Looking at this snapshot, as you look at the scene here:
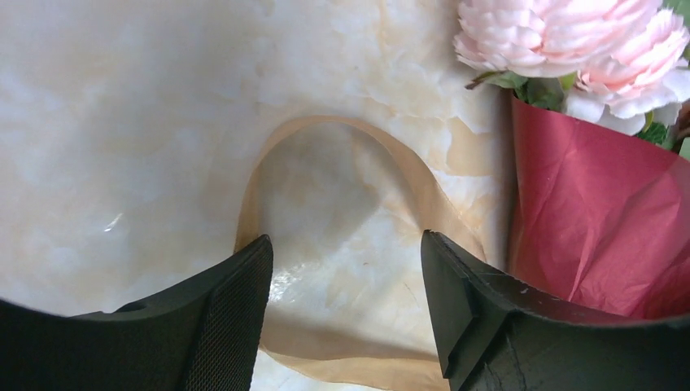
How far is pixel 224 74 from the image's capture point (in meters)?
0.132

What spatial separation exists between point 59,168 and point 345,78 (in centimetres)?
11.0

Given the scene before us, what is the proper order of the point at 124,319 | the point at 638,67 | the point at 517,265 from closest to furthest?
1. the point at 124,319
2. the point at 638,67
3. the point at 517,265

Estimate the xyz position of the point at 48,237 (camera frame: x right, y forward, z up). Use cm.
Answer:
(-10.3, 11.9, -1.4)

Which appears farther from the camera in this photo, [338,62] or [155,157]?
[338,62]

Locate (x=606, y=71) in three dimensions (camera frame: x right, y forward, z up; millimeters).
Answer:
(112, 152, 54)

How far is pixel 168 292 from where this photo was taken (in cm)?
8.8

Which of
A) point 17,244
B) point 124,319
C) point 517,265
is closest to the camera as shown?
point 124,319

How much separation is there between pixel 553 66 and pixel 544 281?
0.103 metres

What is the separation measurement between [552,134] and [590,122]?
0.026 metres

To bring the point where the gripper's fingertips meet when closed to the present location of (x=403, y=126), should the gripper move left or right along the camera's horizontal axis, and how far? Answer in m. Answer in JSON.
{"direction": "right", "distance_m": 0.025}

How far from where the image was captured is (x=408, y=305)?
0.193 metres

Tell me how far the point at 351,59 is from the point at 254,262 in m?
0.094

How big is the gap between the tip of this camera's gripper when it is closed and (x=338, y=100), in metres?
0.061

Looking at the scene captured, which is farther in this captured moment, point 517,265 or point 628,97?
point 517,265

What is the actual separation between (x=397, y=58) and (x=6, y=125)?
0.478 ft

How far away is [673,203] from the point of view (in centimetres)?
17.0

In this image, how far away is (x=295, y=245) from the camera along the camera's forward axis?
0.158m

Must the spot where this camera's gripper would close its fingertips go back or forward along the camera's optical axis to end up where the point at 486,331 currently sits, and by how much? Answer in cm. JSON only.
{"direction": "back", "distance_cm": 6.7}

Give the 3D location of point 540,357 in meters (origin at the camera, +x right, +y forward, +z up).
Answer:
(0.033, 0.060, -0.028)

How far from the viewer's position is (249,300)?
11.4cm

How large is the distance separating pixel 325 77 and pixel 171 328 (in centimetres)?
11.5

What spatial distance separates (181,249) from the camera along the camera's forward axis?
0.452ft

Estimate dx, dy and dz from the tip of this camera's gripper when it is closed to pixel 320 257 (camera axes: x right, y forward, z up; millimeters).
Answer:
(-14, 15, -9)

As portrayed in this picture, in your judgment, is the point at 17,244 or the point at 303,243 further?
the point at 303,243

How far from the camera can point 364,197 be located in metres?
0.168

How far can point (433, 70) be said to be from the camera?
0.562 ft
